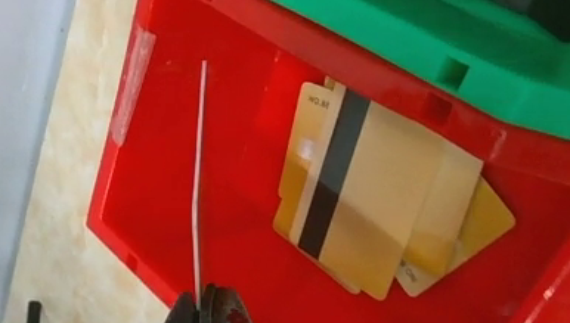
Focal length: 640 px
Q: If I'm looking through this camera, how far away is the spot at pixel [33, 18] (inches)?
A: 16.0
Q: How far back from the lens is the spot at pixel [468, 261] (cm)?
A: 24.2
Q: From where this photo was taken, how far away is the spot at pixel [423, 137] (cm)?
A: 24.5
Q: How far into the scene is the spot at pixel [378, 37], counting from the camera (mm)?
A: 171
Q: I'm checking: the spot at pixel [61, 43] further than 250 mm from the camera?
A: yep
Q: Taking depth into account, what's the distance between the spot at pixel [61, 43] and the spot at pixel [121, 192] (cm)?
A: 20.5
